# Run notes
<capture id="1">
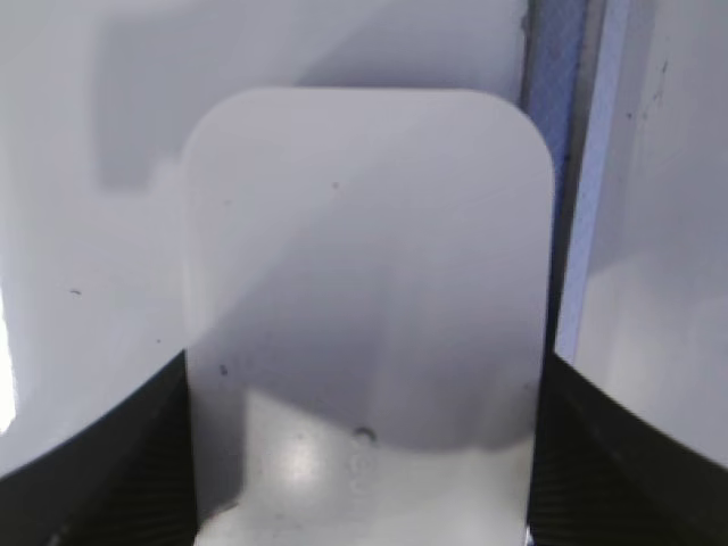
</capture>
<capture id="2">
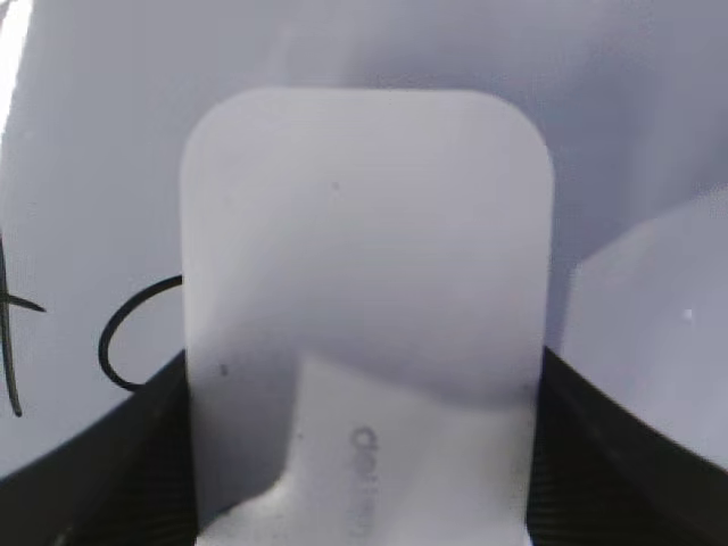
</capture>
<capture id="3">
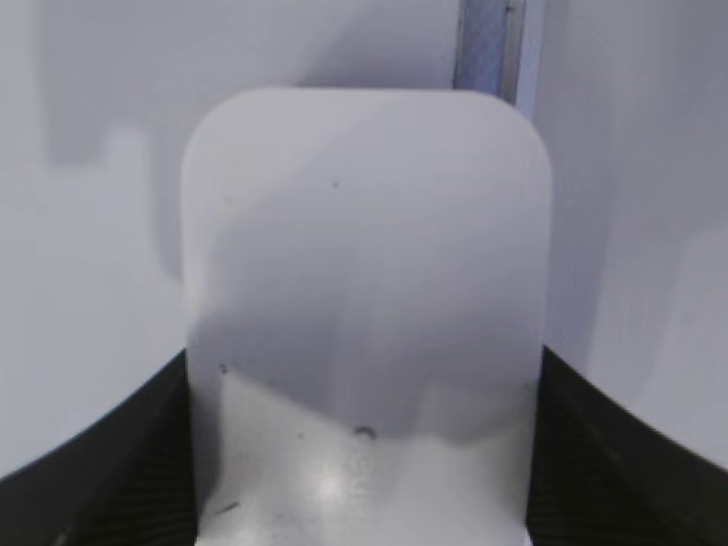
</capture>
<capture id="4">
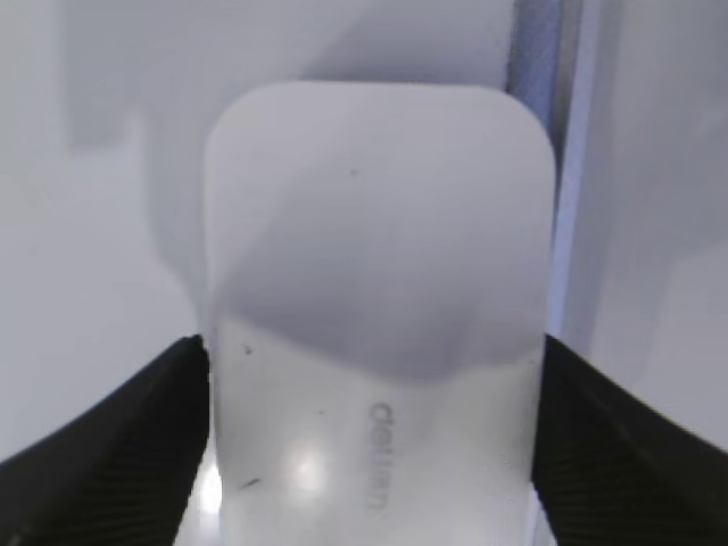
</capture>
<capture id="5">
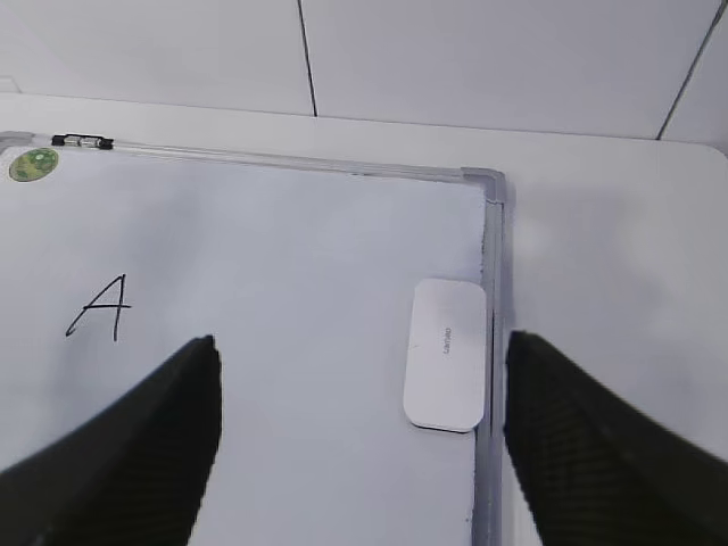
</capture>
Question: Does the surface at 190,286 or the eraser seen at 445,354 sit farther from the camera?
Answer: My answer is the surface at 190,286.

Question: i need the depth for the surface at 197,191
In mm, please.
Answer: Around 607 mm.

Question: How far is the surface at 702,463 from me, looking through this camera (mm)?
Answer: Somewhere near 73 mm.

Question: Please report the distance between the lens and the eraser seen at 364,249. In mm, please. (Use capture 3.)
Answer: Approximately 97 mm.

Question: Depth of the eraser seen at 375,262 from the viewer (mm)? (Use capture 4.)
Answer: Roughly 102 mm from the viewpoint.

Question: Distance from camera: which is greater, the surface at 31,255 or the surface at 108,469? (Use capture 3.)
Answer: The surface at 31,255 is farther.

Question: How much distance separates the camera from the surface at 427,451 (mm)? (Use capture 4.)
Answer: 109 mm, roughly.

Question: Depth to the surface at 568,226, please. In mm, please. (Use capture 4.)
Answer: Close to 137 mm.

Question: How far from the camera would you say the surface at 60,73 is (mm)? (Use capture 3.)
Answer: That's 116 mm.

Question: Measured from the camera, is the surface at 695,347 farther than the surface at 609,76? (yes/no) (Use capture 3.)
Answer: Yes.

